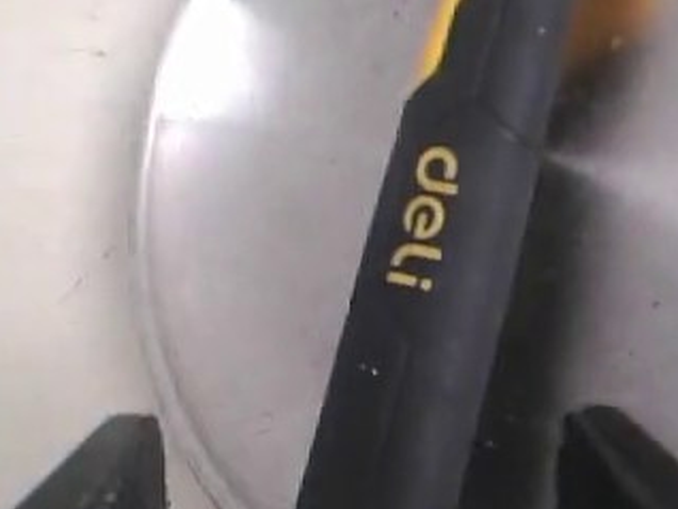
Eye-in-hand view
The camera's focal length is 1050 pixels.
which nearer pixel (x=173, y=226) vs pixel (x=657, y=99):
pixel (x=657, y=99)
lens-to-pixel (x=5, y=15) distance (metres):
0.325
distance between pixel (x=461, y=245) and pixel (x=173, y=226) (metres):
0.096
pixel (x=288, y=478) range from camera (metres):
0.230
